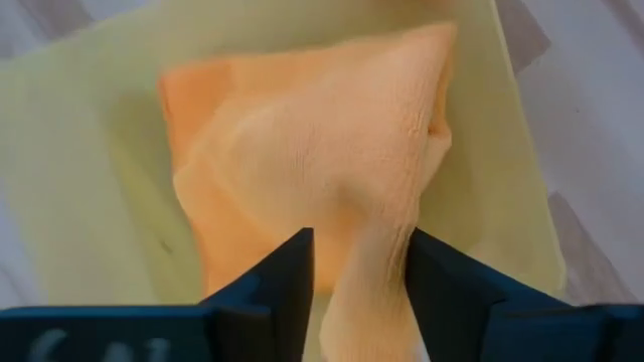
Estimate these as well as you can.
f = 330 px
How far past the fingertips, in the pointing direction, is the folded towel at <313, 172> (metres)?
0.040 metres more.

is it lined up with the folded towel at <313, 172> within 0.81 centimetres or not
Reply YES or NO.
NO

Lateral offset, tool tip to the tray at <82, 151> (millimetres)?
My estimate is 186 millimetres to the left.

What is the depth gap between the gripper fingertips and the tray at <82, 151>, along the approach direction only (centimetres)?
13.0 centimetres ahead.

